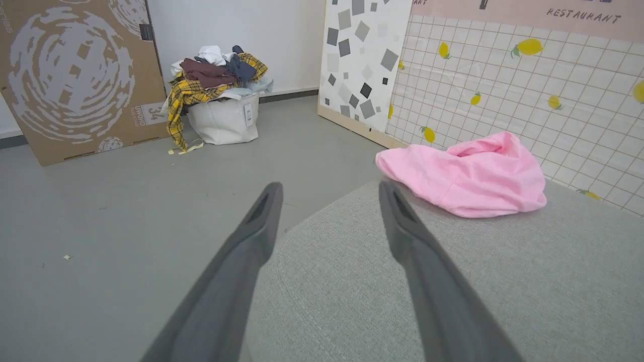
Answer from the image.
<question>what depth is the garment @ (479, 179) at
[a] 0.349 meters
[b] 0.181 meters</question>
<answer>a</answer>
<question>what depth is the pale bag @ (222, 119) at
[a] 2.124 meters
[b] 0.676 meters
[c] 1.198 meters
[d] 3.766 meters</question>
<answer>c</answer>
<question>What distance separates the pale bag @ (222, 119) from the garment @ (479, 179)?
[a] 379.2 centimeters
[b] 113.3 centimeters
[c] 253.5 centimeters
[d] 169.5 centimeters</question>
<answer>b</answer>
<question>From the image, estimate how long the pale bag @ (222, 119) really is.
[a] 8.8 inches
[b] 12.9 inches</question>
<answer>b</answer>
